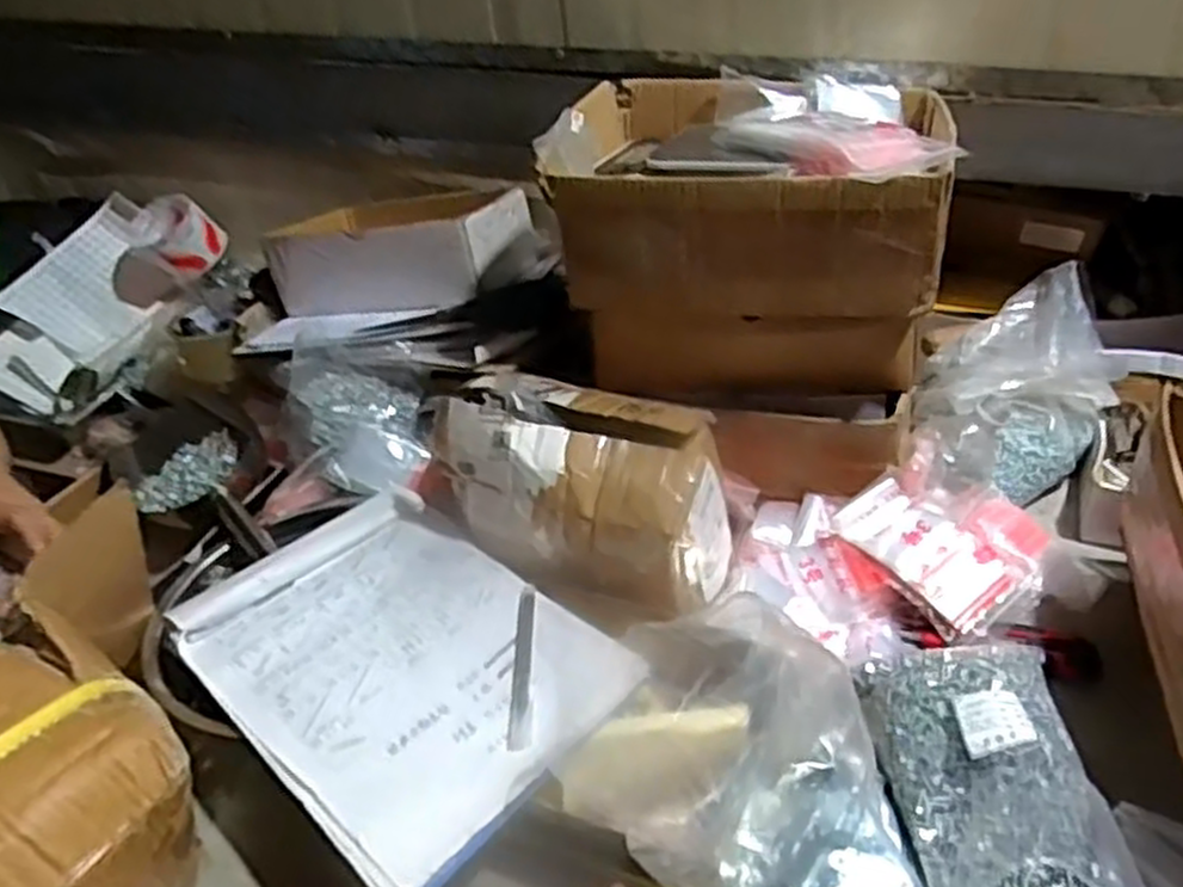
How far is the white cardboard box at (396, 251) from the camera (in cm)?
102.8
